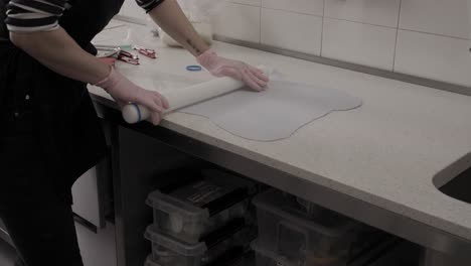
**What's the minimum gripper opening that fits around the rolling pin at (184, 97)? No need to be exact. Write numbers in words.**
five centimetres

